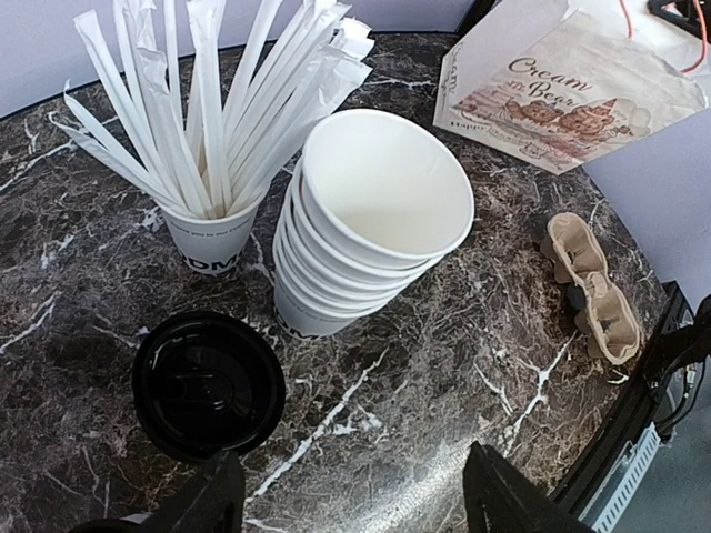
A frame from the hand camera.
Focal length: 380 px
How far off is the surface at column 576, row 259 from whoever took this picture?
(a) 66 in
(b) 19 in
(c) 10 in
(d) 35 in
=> (b)
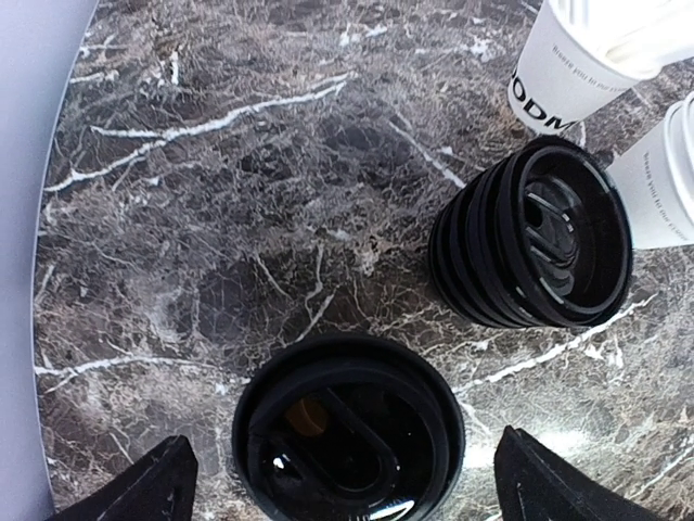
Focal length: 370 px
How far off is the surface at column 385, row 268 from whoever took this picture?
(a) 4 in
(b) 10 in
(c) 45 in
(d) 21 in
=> (b)
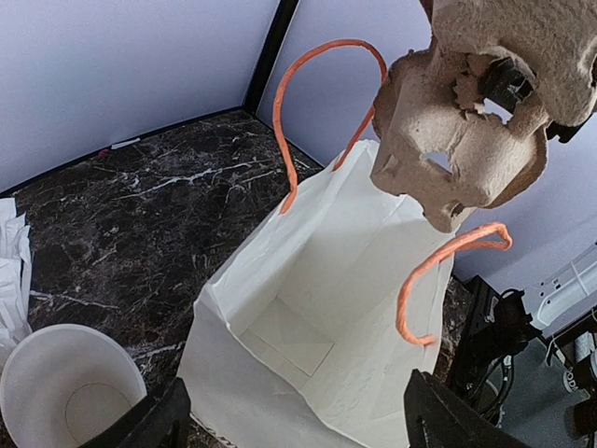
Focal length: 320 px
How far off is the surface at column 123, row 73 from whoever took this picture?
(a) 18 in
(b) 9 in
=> (a)
